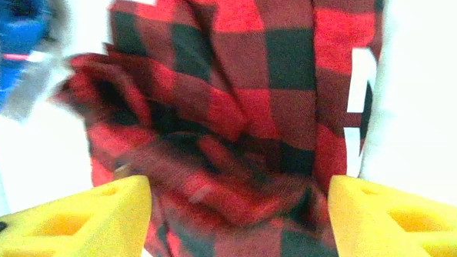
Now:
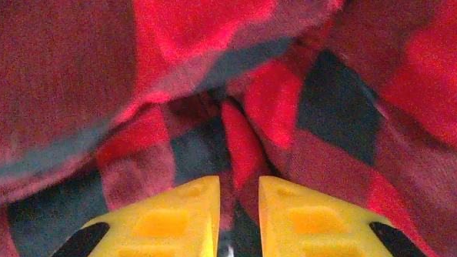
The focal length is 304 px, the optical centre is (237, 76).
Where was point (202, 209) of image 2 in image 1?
on the gripper
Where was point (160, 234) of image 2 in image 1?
on the gripper
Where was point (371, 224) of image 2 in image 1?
on the gripper
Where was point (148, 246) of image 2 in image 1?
on the gripper
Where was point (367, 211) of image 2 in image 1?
on the gripper
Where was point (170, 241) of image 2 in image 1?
on the gripper
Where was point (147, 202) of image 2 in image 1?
on the gripper
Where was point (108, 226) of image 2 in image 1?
on the gripper
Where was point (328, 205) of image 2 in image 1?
on the gripper
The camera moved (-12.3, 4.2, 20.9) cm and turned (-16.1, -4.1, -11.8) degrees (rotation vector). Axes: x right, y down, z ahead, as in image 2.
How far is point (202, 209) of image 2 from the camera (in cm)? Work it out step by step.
Same point in image 1: it moves with the camera, so can't triangulate
Depth ≈ 6.9 cm
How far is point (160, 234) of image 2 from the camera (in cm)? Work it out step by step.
Same point in image 1: it moves with the camera, so can't triangulate
Depth ≈ 6.8 cm
